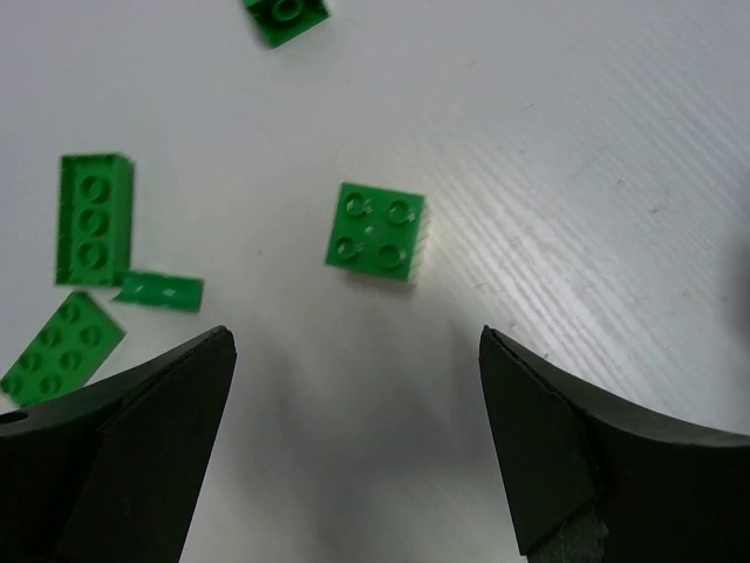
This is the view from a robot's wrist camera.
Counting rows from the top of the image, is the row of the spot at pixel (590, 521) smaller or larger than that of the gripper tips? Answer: The row number is larger for the spot at pixel (590, 521).
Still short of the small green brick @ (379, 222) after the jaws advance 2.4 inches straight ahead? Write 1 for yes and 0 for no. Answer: 0
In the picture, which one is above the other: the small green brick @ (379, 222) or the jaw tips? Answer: The small green brick @ (379, 222) appears above the jaw tips in the picture.
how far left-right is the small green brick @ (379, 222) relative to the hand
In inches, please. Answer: Around 0.3 inches to the right.
